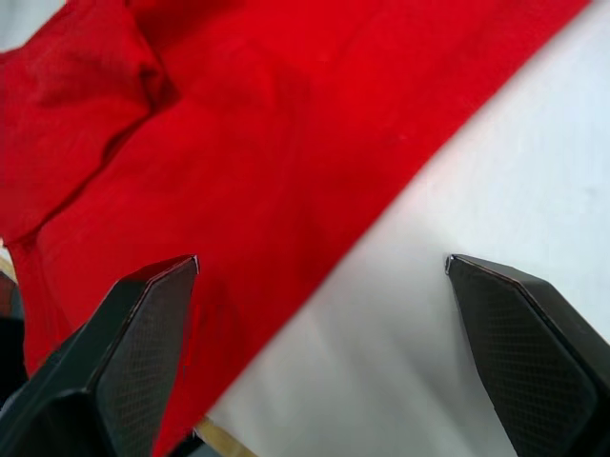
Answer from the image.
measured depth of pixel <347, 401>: 10.4 cm
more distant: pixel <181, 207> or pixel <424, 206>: pixel <181, 207>
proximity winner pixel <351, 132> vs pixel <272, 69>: pixel <351, 132>
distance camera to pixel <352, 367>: 10.8 cm
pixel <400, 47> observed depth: 11.0 cm
